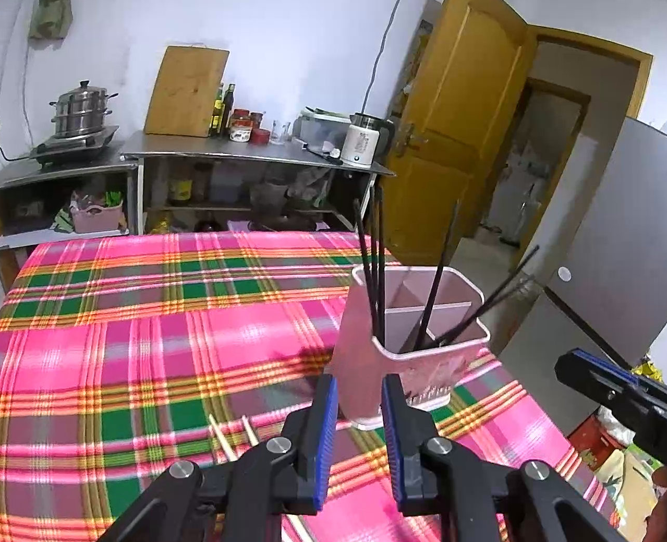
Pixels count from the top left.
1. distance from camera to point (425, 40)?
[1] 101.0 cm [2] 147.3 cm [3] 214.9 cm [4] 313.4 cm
2
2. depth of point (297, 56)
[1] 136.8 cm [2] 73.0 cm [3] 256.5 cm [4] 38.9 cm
1
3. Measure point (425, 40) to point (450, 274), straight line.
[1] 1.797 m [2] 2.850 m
1
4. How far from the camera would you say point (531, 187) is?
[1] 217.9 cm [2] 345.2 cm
2
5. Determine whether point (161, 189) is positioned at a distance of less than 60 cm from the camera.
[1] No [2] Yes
1
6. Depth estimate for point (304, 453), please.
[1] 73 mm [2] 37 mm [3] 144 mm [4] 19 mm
1
